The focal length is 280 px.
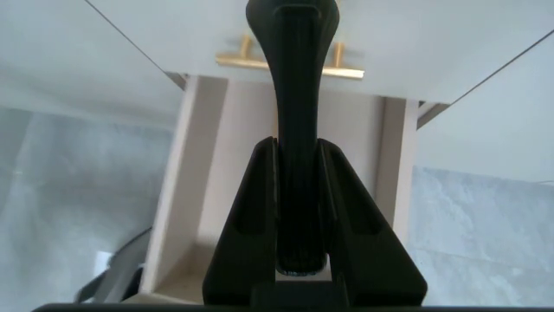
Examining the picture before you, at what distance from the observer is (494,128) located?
19.10 inches

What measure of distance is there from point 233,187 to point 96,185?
2.387 ft

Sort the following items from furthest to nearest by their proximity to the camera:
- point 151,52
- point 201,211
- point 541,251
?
point 541,251, point 201,211, point 151,52

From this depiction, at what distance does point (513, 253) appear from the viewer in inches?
32.85

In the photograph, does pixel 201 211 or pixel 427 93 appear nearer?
pixel 427 93

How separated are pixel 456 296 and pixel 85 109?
1.194m

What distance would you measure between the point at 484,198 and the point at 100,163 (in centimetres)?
132.9

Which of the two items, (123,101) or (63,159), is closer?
(123,101)

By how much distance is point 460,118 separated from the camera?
45.6cm

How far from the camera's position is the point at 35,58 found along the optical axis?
424 millimetres

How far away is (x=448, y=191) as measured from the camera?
0.883 metres

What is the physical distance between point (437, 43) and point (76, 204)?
1204 mm

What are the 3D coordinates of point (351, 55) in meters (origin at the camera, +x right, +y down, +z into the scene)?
(0.082, -0.109, 0.309)

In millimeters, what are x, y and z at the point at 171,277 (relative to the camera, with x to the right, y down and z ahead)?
(-178, 209, 472)

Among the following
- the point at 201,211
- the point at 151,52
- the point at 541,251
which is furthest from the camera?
the point at 541,251

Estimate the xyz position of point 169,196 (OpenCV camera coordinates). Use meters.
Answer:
(-0.168, 0.065, 0.436)

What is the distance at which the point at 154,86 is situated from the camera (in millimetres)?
468

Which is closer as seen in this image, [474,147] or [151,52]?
[151,52]

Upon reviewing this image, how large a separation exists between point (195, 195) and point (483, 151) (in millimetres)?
635

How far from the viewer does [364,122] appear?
0.597 metres

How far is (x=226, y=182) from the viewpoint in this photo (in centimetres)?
58.9

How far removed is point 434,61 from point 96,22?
0.367 metres

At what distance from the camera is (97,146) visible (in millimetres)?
1056
